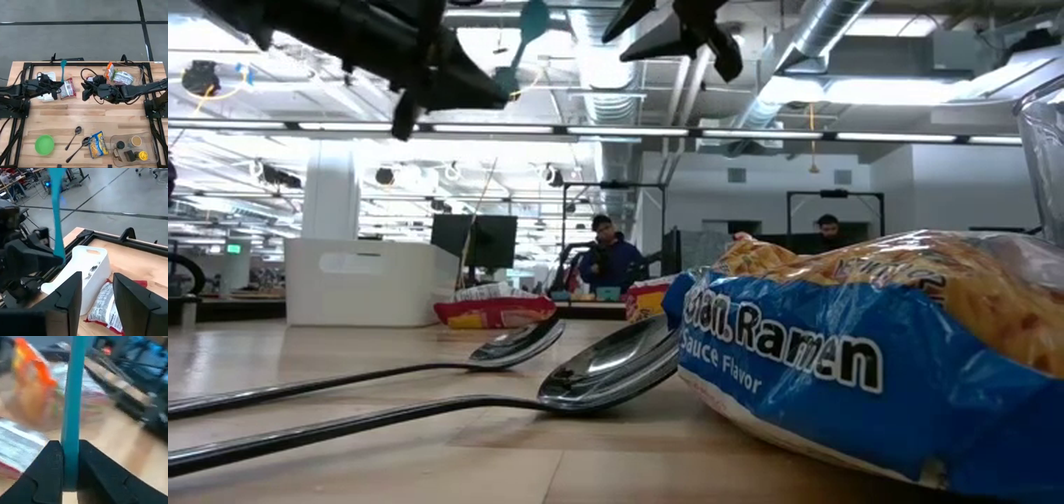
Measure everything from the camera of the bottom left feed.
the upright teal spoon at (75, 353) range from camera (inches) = 3.8
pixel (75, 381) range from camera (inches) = 3.9
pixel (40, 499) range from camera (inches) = 2.4
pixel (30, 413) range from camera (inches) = 18.5
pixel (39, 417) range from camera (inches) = 18.5
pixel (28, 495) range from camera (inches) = 2.5
